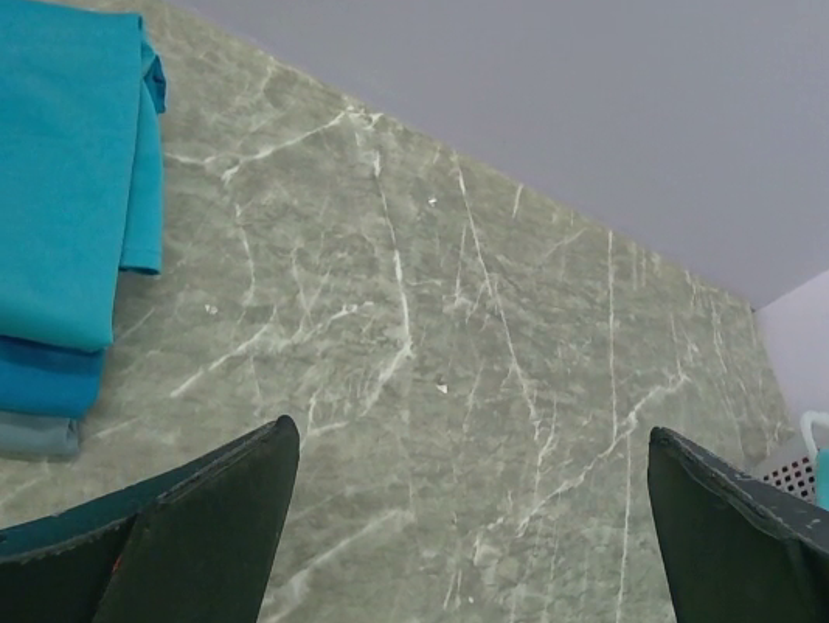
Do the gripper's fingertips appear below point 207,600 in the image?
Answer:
no
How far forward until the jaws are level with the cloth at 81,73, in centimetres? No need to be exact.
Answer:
23
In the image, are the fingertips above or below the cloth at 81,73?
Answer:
below
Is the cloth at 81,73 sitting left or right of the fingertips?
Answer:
left
